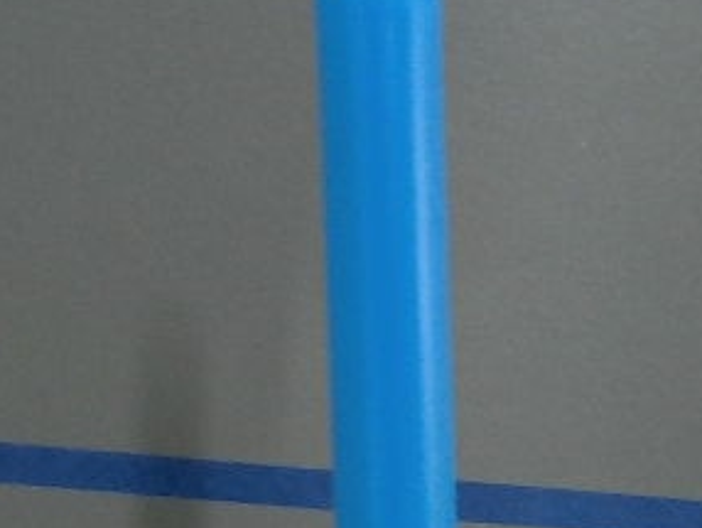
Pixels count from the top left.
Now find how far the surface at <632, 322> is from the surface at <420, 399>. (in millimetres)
~162 mm
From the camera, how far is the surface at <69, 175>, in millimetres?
~275 mm
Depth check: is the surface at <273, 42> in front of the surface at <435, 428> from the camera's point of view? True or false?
False
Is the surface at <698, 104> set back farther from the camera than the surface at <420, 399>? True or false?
True
